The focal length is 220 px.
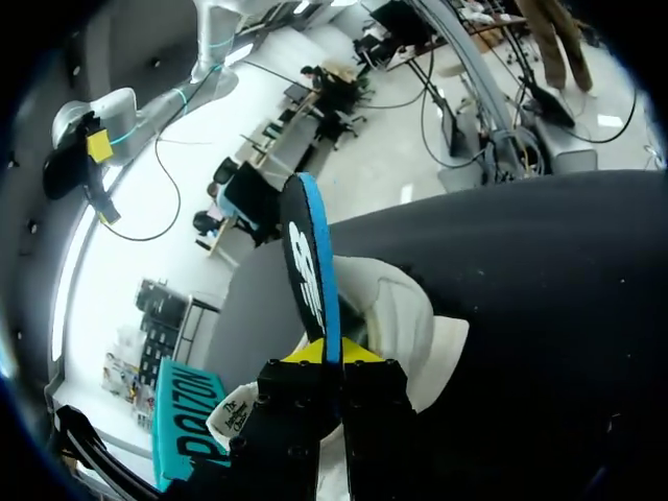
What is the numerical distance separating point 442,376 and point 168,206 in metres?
3.190

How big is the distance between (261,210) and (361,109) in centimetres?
259.3

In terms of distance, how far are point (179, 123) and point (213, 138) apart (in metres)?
0.673

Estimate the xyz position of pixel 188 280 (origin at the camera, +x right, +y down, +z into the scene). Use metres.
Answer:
(-1.895, 0.309, 2.400)

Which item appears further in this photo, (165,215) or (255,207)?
(165,215)

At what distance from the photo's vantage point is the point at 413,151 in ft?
5.244

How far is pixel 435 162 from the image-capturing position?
1.349 metres

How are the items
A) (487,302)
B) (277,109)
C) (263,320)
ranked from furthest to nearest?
(277,109) → (263,320) → (487,302)

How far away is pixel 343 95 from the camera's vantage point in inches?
120.55

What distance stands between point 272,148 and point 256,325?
112.46 inches

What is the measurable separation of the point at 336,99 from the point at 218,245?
2.940 meters

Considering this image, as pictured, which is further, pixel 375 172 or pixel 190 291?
pixel 190 291

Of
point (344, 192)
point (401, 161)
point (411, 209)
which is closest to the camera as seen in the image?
point (411, 209)

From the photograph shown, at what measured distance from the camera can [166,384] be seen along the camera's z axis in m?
0.276

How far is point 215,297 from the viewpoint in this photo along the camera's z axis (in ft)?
8.602

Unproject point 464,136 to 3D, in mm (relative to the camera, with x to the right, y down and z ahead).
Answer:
(598, -551, 770)

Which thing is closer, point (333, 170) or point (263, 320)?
point (263, 320)

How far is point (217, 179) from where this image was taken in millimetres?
1604

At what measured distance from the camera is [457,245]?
7.22 inches

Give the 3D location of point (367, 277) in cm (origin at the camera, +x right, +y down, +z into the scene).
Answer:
(1.9, 1.2, 12.3)

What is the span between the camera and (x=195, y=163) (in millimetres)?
2484

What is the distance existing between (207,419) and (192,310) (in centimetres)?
275.1

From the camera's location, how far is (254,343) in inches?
15.29
